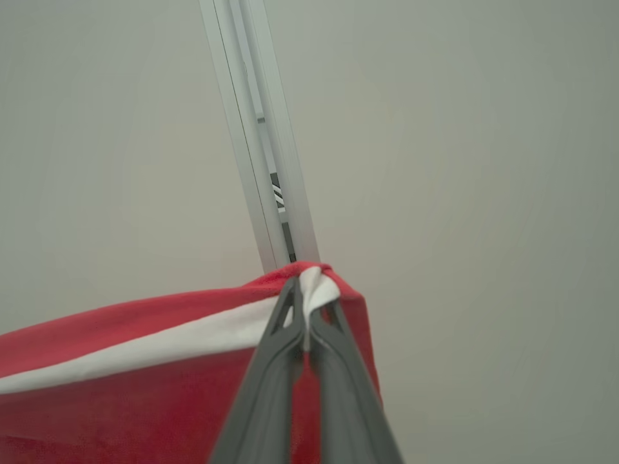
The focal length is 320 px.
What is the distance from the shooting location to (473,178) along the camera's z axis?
1.255 feet

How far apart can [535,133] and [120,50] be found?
545 millimetres

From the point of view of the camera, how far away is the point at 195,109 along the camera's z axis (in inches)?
17.18

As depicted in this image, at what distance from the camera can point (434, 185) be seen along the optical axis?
39.1 centimetres

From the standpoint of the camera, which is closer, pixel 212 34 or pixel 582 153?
pixel 582 153

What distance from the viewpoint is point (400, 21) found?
38.1 cm

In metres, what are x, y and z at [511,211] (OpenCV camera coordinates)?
(0.236, -0.024, 0.375)

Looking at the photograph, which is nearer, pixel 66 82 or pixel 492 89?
pixel 492 89

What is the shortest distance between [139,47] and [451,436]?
66.8 cm

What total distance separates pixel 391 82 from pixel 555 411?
0.44 meters

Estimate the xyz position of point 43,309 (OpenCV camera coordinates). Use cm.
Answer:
(-42.5, 12.3, 48.2)

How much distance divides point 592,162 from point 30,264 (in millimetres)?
753

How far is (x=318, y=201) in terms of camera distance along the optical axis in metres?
0.42

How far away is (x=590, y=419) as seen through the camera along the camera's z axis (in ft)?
1.17

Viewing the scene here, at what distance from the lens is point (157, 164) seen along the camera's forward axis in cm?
45.0

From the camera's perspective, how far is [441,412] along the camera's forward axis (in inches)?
15.44

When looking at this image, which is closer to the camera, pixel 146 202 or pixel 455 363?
pixel 455 363

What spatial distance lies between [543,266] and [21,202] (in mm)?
678

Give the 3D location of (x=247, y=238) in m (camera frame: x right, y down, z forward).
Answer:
(-0.085, 0.009, 0.432)

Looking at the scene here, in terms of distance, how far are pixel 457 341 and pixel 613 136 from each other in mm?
290

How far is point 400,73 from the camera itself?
0.39 metres
